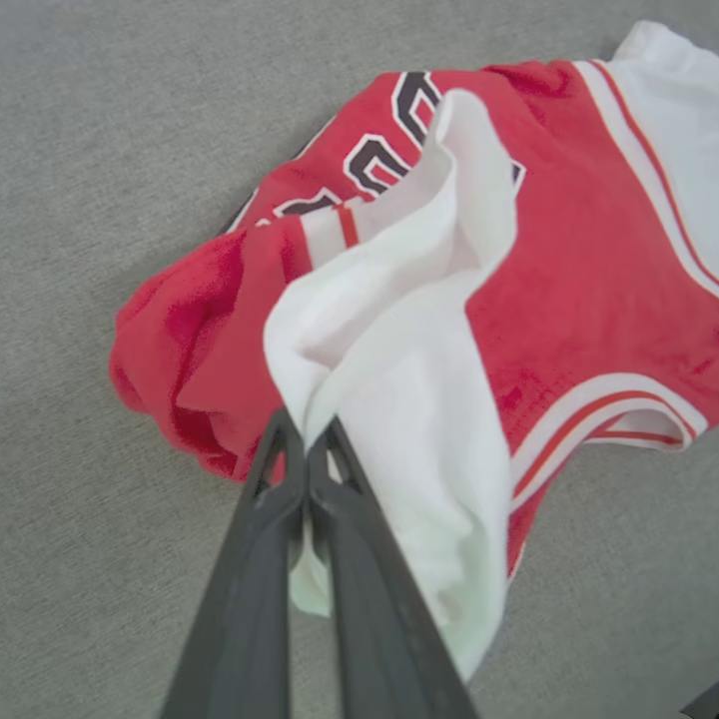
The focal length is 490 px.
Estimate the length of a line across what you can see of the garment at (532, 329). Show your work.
Real span ≈ 20.7 cm
Opposite edges: (327, 125), (651, 447)
Apparent span = √((651 − 327)² + (447 − 125)²) = 457 px
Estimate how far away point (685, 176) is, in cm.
22.8
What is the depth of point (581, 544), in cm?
22.2
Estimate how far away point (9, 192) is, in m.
0.218
